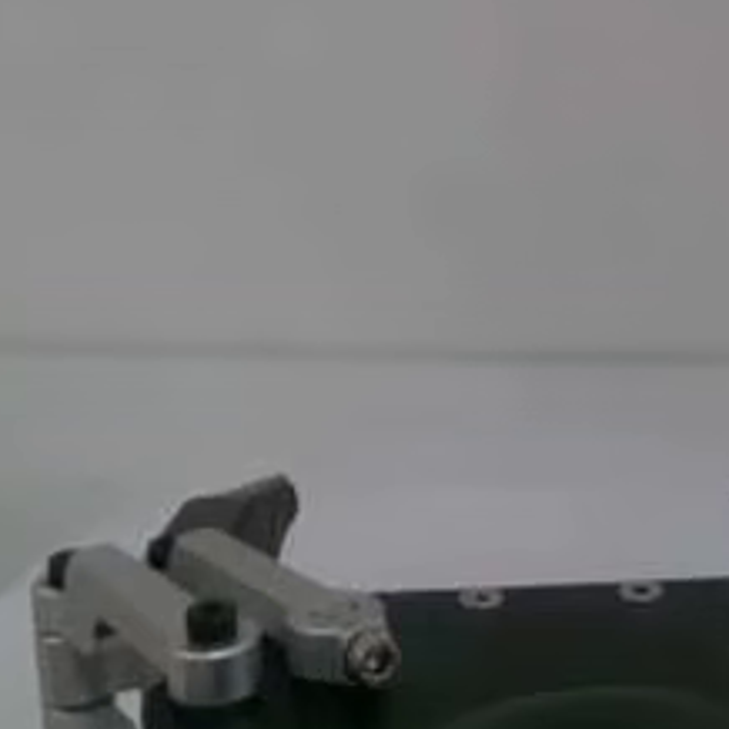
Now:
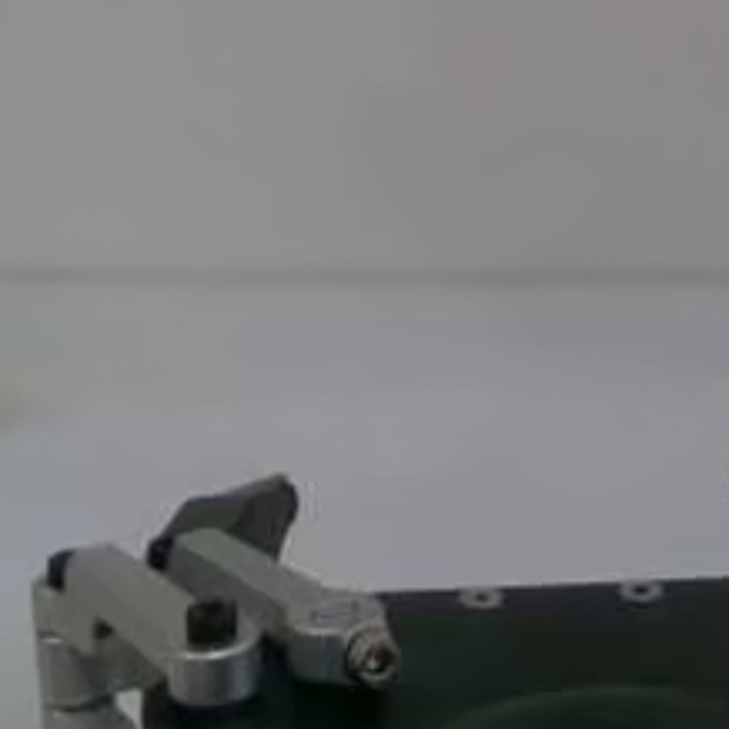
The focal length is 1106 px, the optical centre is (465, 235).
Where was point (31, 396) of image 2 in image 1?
[115, 480]
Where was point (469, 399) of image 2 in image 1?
[565, 497]
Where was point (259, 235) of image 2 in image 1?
[332, 314]
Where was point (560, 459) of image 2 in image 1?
[660, 562]
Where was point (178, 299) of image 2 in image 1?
[252, 378]
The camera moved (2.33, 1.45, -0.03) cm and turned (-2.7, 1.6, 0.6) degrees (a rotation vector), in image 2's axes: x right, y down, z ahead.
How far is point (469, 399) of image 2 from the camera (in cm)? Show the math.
Match in image 1: (565, 497)
Lens distortion: small
With the camera's turn undone = (565, 497) rotated by (2.7, -1.6, -0.6) degrees = (536, 441)
Shift in x = 536 - 469 = 67 px
Pixels from centre = 536 - 465 = 71 px
Depth = (focal length * move right - pixels from centre * move ahead) / shift = (1106 * 2.33 - 71 * (-0.03)) / 67 = (2576.98 - (-2.13)) / 67 = 2579.11 / 67 = 38.5 cm
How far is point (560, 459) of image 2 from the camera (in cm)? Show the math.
Match in image 1: (660, 562)
Lens distortion: small
With the camera's turn undone = (660, 562) rotated by (2.7, -1.6, -0.6) degrees = (629, 503)
Shift in x = 629 - 560 = 69 px
Pixels from centre = 629 - 465 = 164 px
Depth = (focal length * move right - pixels from centre * move ahead) / shift = (1106 * 2.33 - 164 * (-0.03)) / 69 = (2576.98 - (-4.92)) / 69 = 2581.9 / 69 = 37.4 cm
